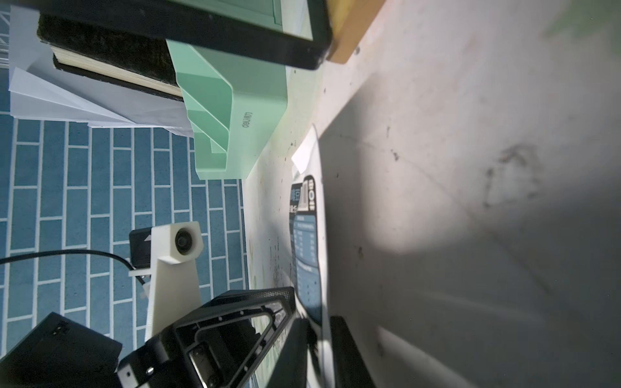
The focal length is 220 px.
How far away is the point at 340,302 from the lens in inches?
4.42

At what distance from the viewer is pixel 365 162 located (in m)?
0.09

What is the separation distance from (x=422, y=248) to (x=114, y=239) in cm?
68.1

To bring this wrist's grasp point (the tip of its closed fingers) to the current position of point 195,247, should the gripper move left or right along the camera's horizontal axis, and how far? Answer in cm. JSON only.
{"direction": "left", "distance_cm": 8.8}

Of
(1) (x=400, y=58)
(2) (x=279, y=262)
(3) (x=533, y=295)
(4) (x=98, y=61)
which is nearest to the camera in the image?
(3) (x=533, y=295)

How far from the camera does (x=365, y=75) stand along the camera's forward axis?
0.278 feet

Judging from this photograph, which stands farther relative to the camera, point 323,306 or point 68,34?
point 68,34

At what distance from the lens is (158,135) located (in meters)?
0.59

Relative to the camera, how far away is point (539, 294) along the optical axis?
0.04 metres

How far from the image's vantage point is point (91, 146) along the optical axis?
527 millimetres

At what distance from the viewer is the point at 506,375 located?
4.8 centimetres

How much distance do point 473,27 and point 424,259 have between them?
5.6cm

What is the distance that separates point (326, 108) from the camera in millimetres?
114

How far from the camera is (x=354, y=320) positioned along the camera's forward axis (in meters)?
0.10

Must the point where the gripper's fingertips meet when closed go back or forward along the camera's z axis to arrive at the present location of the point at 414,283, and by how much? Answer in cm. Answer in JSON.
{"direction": "back", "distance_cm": 2.6}

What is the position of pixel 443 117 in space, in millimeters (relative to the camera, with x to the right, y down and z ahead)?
(34, -20, 57)

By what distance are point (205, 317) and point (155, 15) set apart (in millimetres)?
148

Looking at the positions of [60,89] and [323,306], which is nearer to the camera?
[323,306]

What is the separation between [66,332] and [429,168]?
253 mm

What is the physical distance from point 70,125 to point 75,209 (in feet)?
0.62

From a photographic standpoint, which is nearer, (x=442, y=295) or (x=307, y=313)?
(x=442, y=295)

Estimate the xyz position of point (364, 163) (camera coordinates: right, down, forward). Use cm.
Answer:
(2.1, -1.4, 8.8)

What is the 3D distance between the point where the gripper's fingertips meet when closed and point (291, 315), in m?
0.07

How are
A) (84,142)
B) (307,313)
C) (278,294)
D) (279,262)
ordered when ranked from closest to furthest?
(307,313)
(278,294)
(279,262)
(84,142)

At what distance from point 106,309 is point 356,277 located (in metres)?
0.66

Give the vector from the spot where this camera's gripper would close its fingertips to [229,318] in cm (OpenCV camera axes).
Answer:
(-5.9, 2.6, 5.7)

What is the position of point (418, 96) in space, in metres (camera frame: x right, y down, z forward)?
(0.031, -0.028, 0.064)
